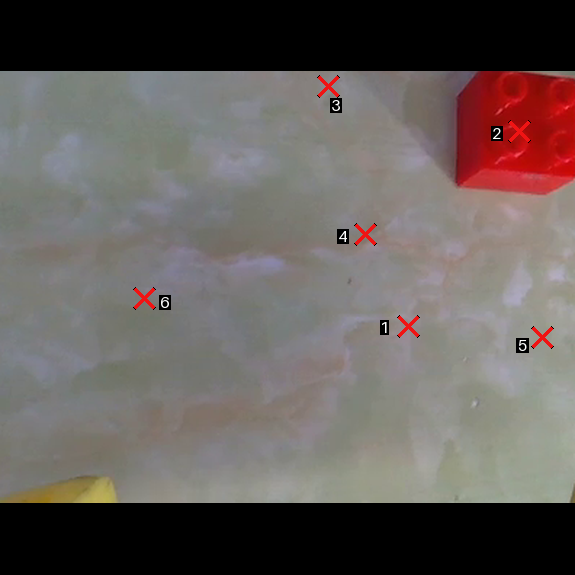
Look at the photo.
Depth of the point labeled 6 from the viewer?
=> 16.9 centimetres
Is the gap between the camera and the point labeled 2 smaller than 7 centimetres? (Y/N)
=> N
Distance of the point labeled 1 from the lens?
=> 17.3 centimetres
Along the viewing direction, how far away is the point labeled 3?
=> 18.0 centimetres
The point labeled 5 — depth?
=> 17.6 centimetres
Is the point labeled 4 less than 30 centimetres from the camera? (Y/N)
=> Y
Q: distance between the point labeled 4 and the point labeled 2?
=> 5.4 centimetres
